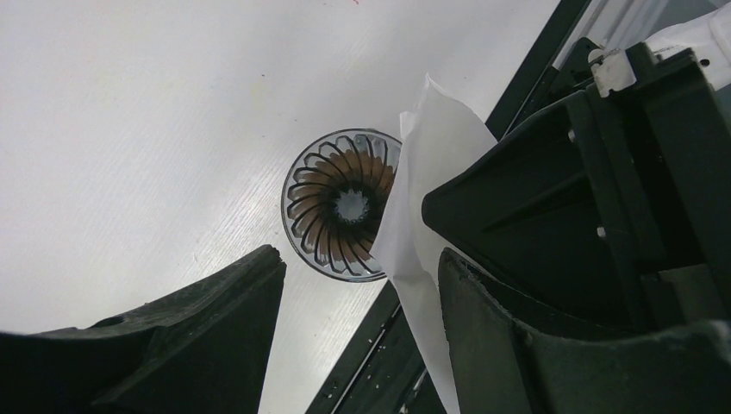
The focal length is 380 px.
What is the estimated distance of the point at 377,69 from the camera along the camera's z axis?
0.437 m

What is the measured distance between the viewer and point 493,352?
0.079 m

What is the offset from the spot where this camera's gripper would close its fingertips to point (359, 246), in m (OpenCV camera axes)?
(-0.004, 0.012, 0.161)

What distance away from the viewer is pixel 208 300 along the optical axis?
0.089 metres

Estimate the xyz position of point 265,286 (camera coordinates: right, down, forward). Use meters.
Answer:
(-0.035, 0.025, 0.125)

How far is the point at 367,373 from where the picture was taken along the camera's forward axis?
16.97 inches

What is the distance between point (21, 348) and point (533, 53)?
0.535 metres

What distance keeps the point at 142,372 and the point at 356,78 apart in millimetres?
414

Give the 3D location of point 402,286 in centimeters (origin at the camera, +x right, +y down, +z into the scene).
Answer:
(1.5, 3.4, 16.9)

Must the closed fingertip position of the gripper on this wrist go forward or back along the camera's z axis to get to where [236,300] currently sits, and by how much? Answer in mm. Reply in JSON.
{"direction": "back", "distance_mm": 49}

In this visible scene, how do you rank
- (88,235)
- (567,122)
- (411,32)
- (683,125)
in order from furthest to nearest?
1. (411,32)
2. (88,235)
3. (567,122)
4. (683,125)

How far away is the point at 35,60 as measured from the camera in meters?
0.385

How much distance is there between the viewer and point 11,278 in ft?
1.246

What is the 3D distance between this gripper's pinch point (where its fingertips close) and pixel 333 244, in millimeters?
158

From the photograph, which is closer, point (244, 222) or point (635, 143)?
point (635, 143)

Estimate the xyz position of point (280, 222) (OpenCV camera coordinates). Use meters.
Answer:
(-0.102, 0.013, 0.423)

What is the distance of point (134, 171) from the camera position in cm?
39.8

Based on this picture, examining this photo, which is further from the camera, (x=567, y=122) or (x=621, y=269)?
(x=567, y=122)

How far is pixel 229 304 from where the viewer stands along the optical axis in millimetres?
96

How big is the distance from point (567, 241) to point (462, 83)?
38.1 cm

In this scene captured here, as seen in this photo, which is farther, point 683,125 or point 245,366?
point 245,366

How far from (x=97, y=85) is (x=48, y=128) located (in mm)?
66

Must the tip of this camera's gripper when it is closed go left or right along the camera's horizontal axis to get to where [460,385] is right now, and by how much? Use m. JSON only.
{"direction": "right", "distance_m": 0.031}

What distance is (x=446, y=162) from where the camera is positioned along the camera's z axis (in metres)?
0.162

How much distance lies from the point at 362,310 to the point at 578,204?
0.349 m

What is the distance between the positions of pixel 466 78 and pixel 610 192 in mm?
402

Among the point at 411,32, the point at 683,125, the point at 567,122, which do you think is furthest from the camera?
the point at 411,32
